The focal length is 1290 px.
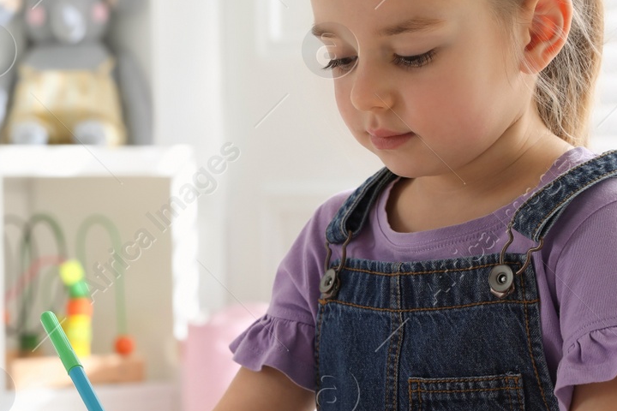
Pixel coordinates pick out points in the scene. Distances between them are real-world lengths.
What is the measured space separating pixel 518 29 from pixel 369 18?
5.1 inches

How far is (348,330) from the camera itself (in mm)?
990

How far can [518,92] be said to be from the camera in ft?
3.19

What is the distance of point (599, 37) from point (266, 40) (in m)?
1.38

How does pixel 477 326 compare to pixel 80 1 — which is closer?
pixel 477 326

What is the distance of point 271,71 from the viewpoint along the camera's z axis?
2.40 metres

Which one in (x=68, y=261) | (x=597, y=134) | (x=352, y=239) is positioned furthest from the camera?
(x=68, y=261)

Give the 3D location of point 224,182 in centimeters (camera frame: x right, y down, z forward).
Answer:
(-16, -4, 243)

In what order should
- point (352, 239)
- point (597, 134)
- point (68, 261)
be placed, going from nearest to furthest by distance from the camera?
point (352, 239) → point (597, 134) → point (68, 261)

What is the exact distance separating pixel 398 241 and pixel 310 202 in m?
1.31

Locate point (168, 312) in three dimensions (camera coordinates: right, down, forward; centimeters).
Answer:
(-26, 20, 235)

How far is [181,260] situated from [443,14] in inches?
58.6

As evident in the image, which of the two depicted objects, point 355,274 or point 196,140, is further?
point 196,140

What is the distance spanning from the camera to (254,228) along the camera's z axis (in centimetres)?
240

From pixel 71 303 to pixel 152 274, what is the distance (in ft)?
0.71

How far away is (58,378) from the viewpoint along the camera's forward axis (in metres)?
2.21

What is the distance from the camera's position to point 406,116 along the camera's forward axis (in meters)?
0.93

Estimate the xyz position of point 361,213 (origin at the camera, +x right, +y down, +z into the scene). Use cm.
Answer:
(4, 1, 107)

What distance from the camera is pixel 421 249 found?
983 mm

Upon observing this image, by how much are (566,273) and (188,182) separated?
154 cm

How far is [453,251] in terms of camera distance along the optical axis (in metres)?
0.96

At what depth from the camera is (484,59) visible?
3.07 feet
